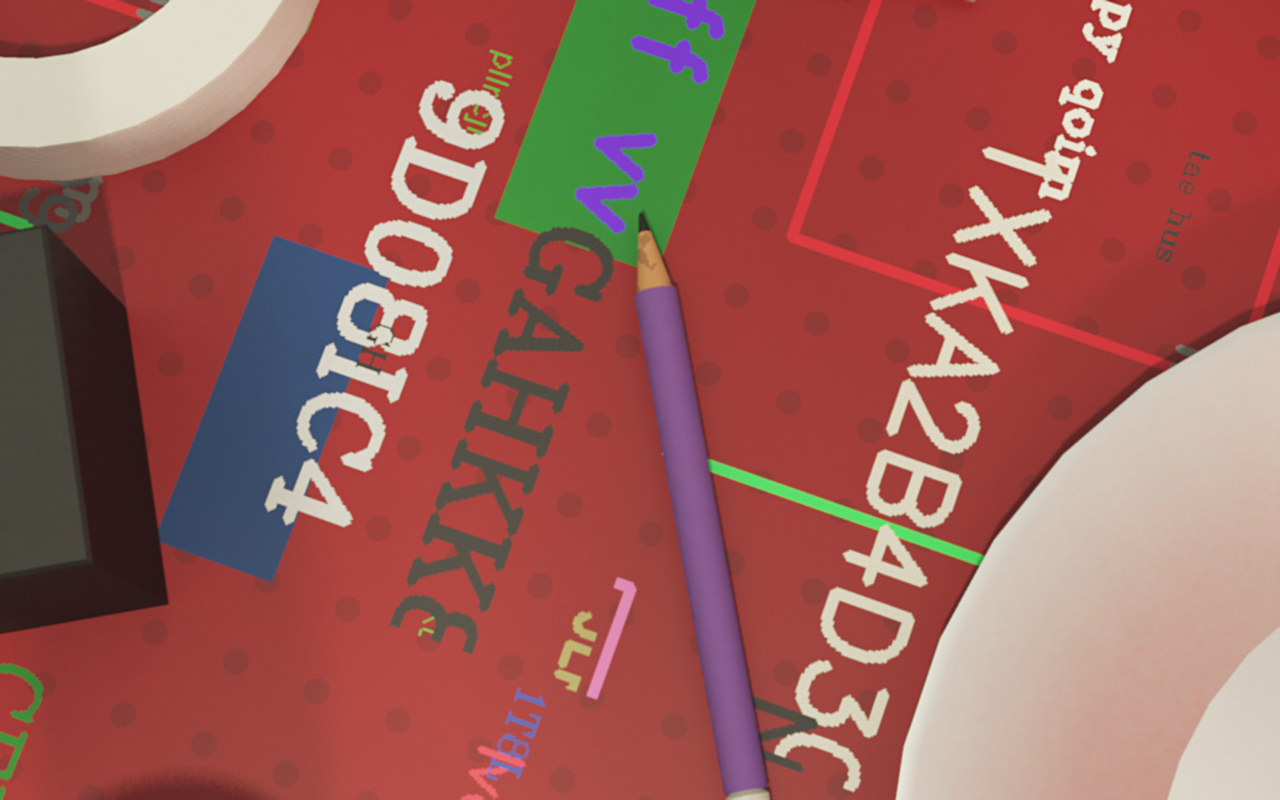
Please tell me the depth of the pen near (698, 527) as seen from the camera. about 49.3 cm
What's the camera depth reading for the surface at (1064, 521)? about 48.2 cm
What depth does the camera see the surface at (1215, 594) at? about 48.9 cm
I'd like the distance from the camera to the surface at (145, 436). about 50.6 cm
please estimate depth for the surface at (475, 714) about 49.6 cm
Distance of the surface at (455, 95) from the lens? about 51.8 cm
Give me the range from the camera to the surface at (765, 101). about 51.7 cm
